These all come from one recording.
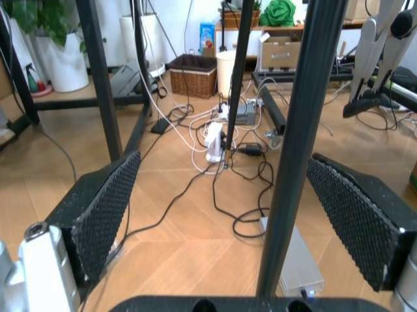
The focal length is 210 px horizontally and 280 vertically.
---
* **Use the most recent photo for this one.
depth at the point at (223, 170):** 1172 millimeters
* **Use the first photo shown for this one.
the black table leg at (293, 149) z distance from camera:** 322 millimeters
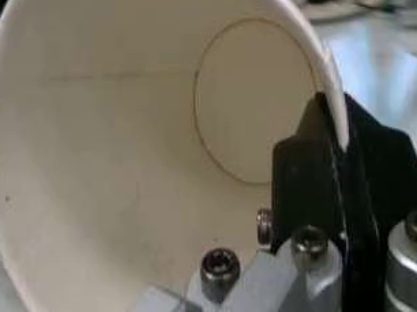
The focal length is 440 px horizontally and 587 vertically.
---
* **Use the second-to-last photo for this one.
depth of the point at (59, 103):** 1602 millimeters
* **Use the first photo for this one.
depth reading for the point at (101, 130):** 1528 millimeters
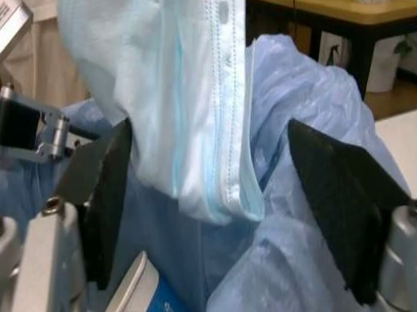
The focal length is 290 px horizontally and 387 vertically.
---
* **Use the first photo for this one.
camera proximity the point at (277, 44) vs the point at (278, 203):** the point at (278, 203)
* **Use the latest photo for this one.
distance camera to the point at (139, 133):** 148 millimeters
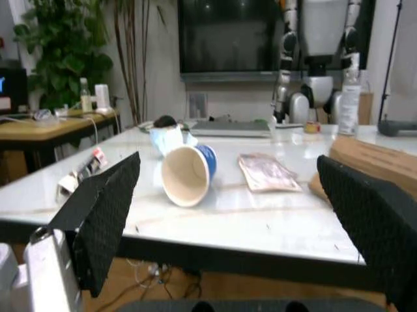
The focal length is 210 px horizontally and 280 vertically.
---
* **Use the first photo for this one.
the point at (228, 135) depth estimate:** 1100 millimeters
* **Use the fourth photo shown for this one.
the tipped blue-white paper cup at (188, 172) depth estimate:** 385 millimeters
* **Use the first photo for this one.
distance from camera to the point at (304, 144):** 316 millimeters
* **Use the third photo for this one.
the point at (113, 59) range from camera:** 145 millimeters
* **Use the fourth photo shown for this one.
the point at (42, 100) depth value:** 2374 millimeters
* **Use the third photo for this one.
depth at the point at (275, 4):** 1298 millimeters
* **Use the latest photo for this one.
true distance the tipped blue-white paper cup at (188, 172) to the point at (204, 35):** 2273 millimeters
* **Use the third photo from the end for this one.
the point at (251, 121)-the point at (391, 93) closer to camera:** the point at (251, 121)
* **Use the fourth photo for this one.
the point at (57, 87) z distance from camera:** 2200 millimeters
